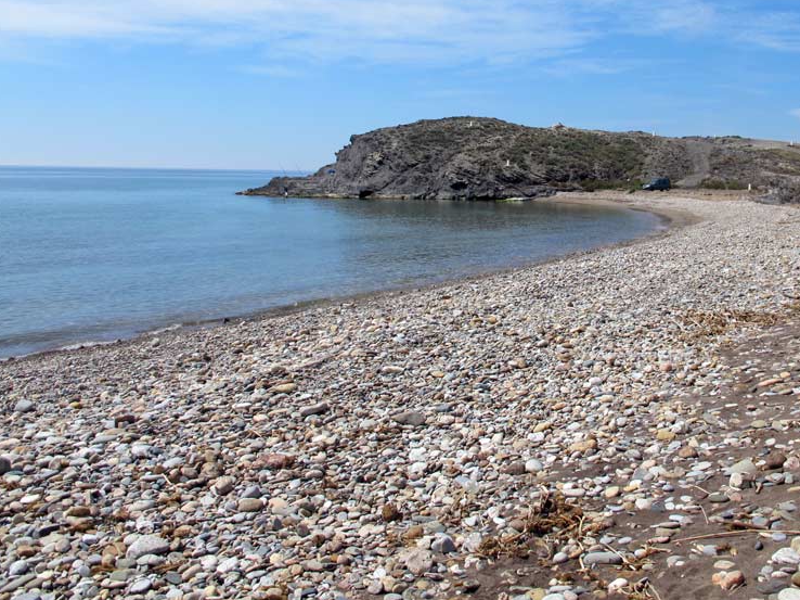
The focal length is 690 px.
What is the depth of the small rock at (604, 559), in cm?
564.1
